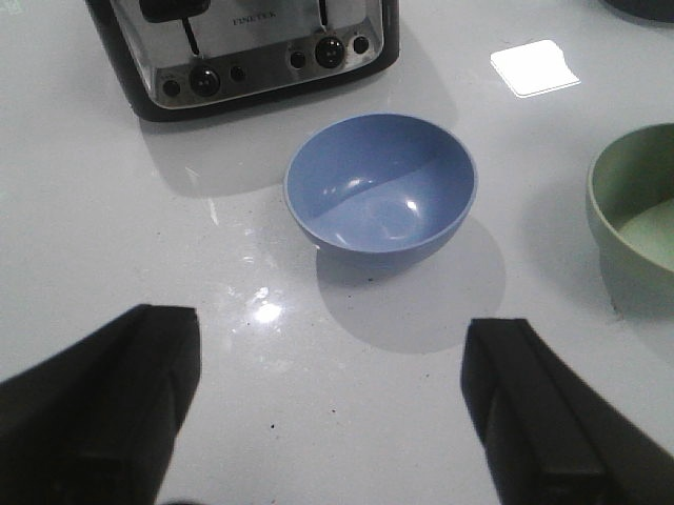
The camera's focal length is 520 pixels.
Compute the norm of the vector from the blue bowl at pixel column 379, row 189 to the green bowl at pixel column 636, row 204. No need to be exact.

19 cm

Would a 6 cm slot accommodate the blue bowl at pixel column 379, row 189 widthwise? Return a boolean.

False

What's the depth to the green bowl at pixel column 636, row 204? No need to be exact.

38 cm

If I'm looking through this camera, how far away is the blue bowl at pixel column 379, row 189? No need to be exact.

42 cm

